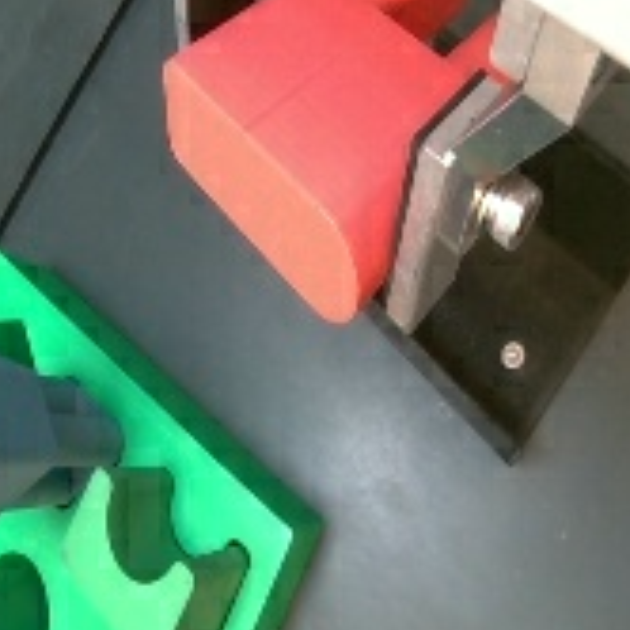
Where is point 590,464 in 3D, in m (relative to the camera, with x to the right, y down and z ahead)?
(0.127, 0.052, 0.286)

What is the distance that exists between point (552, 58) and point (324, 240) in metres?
0.051

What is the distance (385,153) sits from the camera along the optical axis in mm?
137

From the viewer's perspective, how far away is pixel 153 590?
0.770 feet

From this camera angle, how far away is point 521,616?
28.7cm

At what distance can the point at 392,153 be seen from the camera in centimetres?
13.8

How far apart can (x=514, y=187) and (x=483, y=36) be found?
6.8cm

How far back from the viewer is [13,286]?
34.1cm

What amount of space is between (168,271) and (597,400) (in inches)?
9.54

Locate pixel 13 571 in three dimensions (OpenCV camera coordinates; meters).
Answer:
(-0.179, 0.114, 0.340)

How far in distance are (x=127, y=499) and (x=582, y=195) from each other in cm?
23.1

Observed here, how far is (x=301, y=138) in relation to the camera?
136 mm

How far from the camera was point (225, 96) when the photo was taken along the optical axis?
5.51 inches

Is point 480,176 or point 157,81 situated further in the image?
point 157,81

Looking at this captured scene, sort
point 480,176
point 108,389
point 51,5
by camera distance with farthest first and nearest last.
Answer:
point 51,5 → point 108,389 → point 480,176

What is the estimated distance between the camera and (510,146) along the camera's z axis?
4.39 inches

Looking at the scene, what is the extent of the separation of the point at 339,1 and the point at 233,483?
180 millimetres

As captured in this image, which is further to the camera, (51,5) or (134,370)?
(51,5)

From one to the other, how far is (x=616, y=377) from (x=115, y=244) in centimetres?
29.2

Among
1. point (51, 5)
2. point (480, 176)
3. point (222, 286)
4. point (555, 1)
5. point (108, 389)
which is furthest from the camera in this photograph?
point (51, 5)

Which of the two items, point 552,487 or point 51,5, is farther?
point 51,5

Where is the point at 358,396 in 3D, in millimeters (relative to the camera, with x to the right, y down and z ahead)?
(23, 33, 322)

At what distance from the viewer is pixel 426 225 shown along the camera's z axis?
0.392 ft
